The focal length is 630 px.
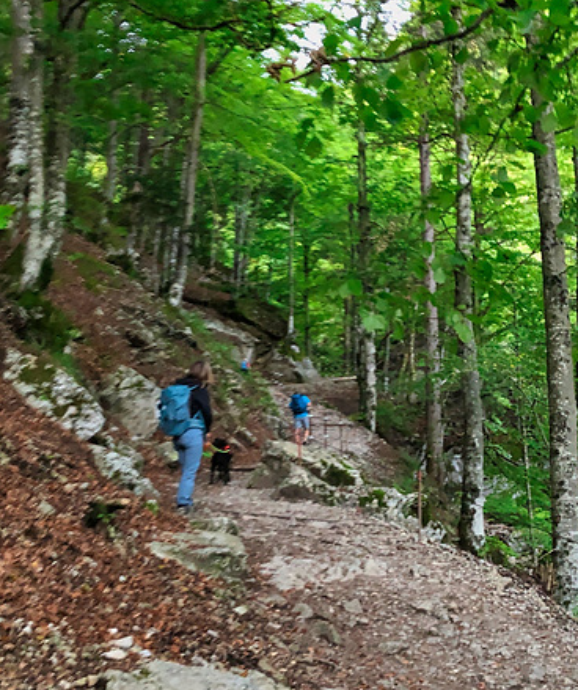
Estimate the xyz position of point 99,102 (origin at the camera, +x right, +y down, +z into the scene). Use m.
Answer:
(-2.85, -3.64, 9.66)

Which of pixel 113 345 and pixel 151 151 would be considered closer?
pixel 113 345

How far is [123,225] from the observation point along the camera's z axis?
20.7 m

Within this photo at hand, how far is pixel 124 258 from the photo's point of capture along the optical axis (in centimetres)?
1810

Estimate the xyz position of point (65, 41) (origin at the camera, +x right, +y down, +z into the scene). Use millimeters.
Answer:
(-2982, -4041, 8572)

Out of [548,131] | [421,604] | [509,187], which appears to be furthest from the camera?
[421,604]

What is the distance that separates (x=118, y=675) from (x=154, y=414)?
8.08m

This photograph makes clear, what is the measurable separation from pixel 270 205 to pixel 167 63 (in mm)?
13146

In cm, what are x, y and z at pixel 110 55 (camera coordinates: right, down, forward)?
(-279, -452, 1004)

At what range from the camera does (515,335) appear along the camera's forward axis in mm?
13287

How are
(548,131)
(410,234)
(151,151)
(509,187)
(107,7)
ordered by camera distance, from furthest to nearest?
(151,151)
(410,234)
(107,7)
(509,187)
(548,131)

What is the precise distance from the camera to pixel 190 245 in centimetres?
1780

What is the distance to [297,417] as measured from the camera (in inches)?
604

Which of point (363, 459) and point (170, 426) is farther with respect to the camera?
point (363, 459)

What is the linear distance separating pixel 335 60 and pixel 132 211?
58.5 feet

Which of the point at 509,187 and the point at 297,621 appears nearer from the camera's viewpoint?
the point at 509,187

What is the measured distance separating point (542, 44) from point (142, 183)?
16.7m

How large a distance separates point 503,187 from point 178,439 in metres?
6.28

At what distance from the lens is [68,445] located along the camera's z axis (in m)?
7.38

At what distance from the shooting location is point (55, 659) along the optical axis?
3820mm

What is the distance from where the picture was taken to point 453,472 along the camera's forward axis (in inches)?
765

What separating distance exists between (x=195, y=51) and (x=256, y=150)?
278 centimetres

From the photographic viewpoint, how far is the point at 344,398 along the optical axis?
76.5 ft
